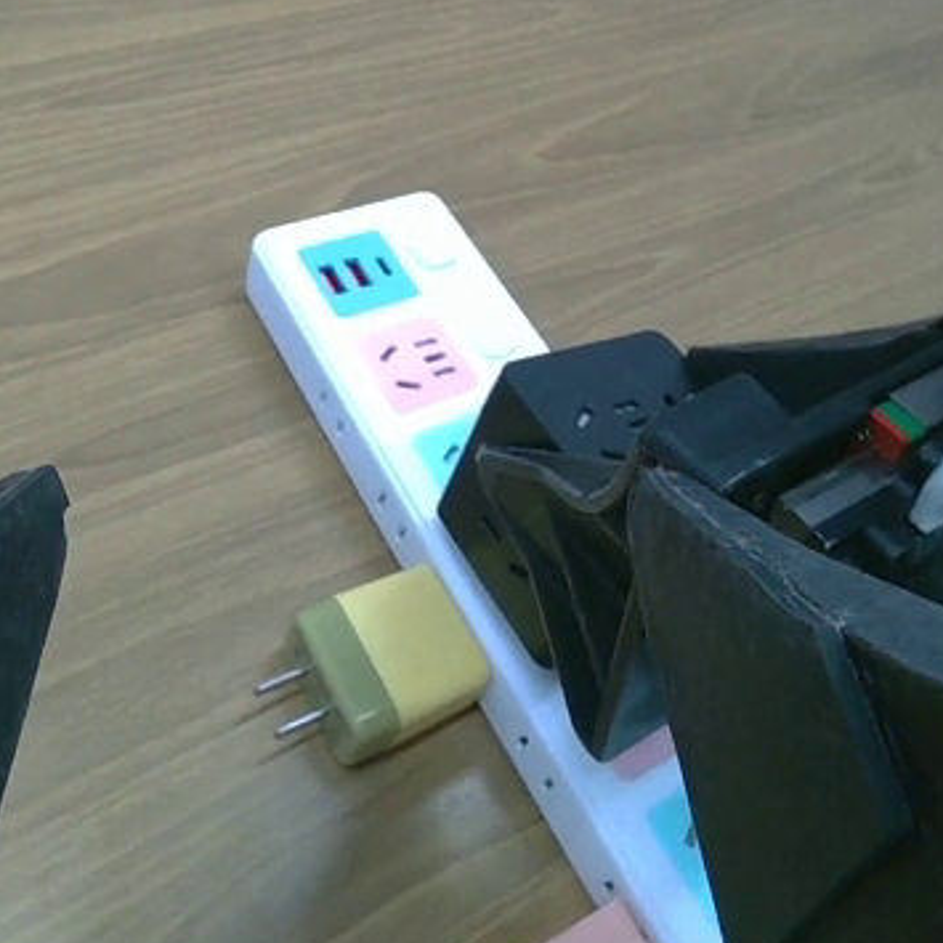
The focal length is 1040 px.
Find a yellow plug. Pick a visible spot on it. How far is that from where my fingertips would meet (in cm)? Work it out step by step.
Where the fingertips would meet: at (346, 489), depth ≈ 14.9 cm
Yellow plug: at (386, 670), depth ≈ 28.3 cm
Ahead = object depth - fingertip depth = 28.3 - 14.9 = 13.4 cm
Right of the fingertips ≈ 0.6 cm
Down from the fingertips ≈ 6.4 cm
Straight-line distance = √(ahead² + right² + down²) = √(13.4² + 0.6² + 6.4²) = 14.9 cm
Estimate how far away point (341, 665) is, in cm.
28.3
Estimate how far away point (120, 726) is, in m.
0.283
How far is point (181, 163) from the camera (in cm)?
42.0
